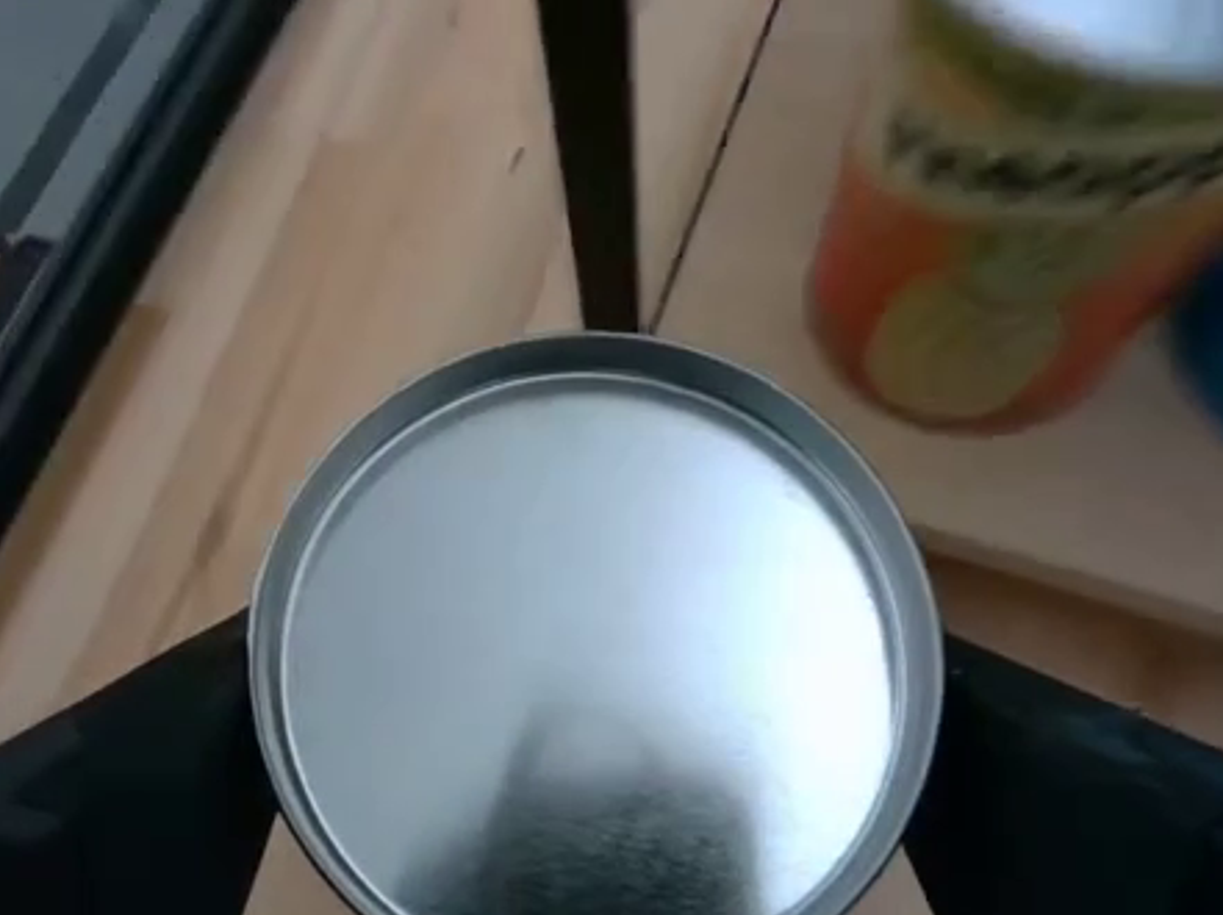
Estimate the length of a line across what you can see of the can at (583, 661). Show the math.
Physical size ≈ 6.7 cm
Endpoints: (250, 661), (941, 661)
Size in pixels = 941 − 250 = 691 px
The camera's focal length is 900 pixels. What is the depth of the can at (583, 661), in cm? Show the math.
Depth = focal length × physical size ÷ size in pixels = 900 × 6.7 ÷ 691 = 8.7 cm
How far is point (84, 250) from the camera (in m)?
0.265
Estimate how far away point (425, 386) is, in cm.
10.0
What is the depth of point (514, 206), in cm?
26.7
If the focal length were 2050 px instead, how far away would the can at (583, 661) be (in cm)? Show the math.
Depth = focal length × physical size ÷ size in pixels = 2050 × 6.7 ÷ 691 = 19.9 cm
